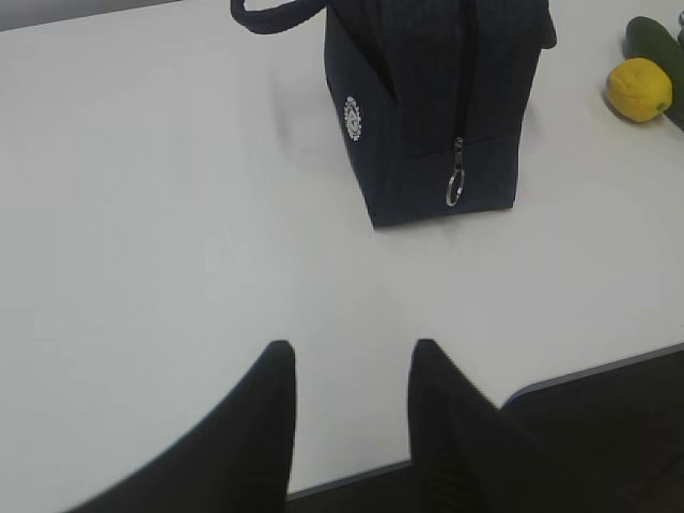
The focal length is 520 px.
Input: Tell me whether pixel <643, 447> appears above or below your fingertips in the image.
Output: below
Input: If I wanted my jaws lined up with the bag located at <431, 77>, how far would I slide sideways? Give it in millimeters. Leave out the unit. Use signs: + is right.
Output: +49
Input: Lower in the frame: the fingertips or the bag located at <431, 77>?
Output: the fingertips
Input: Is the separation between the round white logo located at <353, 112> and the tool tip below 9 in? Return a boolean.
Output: false
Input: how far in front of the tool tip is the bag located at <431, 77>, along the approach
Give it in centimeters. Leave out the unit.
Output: 22.8
